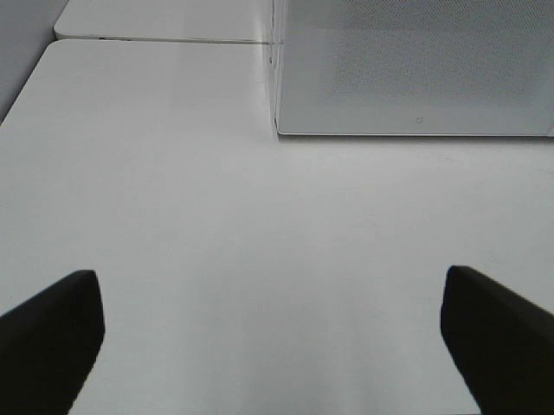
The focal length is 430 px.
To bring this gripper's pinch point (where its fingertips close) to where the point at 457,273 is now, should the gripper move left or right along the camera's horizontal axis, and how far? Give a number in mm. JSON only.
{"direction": "right", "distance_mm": 48}

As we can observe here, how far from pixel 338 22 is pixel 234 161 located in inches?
7.50

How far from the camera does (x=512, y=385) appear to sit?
0.091 metres

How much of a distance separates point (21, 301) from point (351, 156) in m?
0.364

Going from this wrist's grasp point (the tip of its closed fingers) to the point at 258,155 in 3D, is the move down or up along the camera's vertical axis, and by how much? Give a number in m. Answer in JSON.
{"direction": "up", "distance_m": 0.072}

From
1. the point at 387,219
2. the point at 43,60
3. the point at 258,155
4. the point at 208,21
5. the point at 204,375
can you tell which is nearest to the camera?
the point at 204,375

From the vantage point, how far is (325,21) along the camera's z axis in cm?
40.3

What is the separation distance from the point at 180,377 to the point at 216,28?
558 mm

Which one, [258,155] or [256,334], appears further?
[258,155]

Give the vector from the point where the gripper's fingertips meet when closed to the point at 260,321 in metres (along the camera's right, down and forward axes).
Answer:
(-0.013, 0.083, 0.248)

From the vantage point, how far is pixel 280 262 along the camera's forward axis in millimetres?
408

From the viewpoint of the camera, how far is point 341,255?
414 millimetres

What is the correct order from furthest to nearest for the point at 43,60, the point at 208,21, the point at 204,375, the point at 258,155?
the point at 208,21 → the point at 43,60 → the point at 258,155 → the point at 204,375

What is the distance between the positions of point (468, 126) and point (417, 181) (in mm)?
96

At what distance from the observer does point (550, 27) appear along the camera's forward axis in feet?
1.354

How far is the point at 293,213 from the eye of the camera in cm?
44.9

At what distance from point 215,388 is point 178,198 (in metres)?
0.202

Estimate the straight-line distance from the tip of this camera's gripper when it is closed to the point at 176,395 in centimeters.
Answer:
25.2

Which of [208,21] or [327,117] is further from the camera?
[208,21]

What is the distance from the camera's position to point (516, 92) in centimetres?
46.8

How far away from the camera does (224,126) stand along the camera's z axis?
1.779 ft

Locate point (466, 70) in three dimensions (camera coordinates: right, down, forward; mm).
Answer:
(198, -123, 447)

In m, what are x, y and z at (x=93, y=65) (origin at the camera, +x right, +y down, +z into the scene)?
(-0.265, -0.181, 0.630)

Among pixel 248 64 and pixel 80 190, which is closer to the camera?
pixel 80 190

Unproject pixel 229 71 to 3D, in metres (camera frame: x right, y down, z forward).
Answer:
(-0.067, -0.172, 0.626)

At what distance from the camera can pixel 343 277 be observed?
39.8 cm

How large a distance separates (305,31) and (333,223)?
0.191 meters
